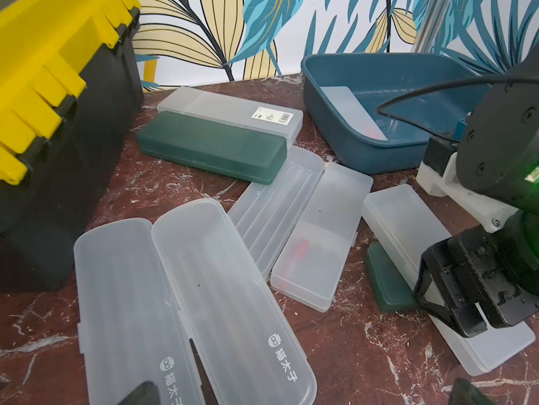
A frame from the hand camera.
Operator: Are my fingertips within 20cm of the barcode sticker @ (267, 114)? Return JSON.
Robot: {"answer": false}
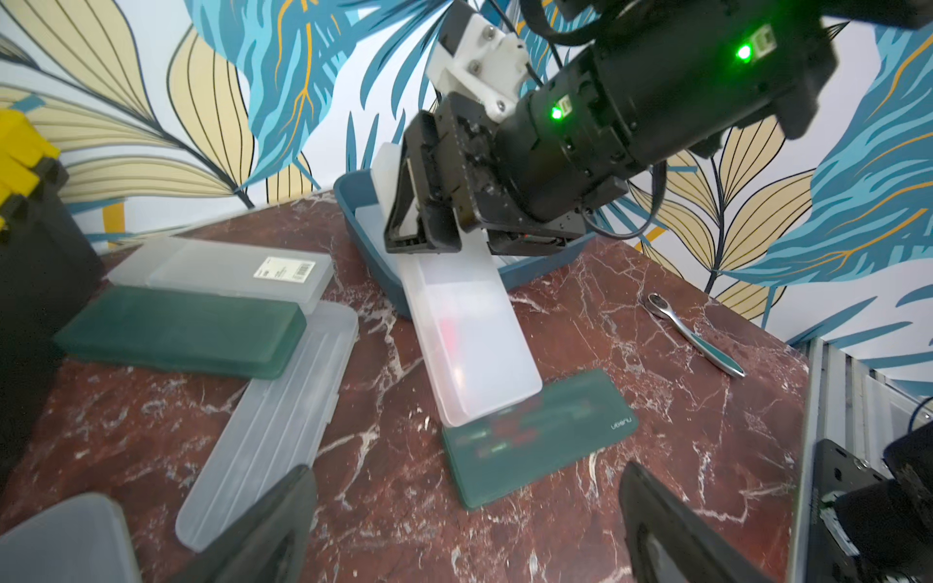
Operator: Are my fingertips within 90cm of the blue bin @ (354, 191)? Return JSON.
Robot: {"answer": true}
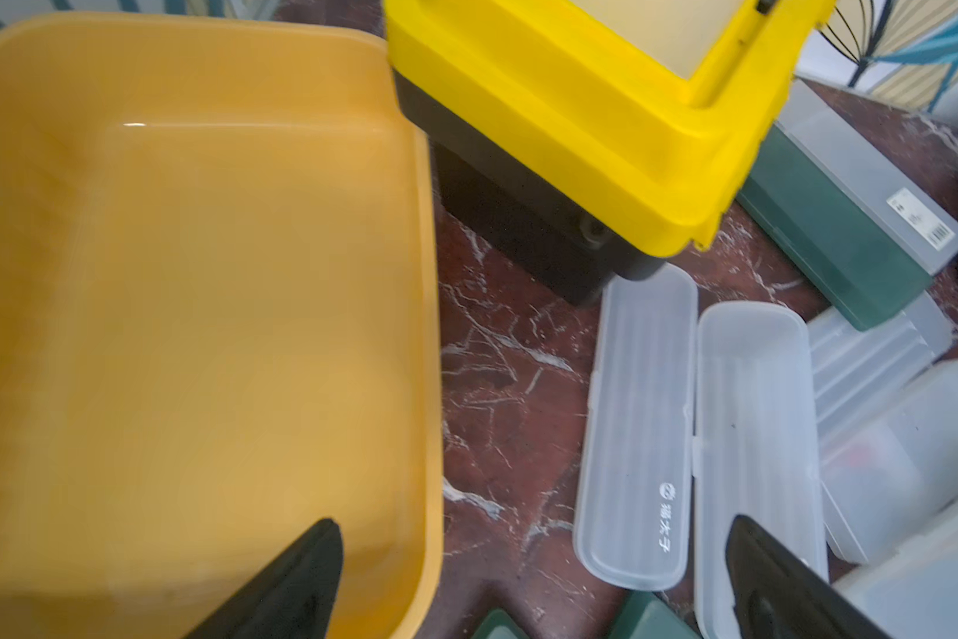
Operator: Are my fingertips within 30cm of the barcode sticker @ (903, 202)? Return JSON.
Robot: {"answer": false}
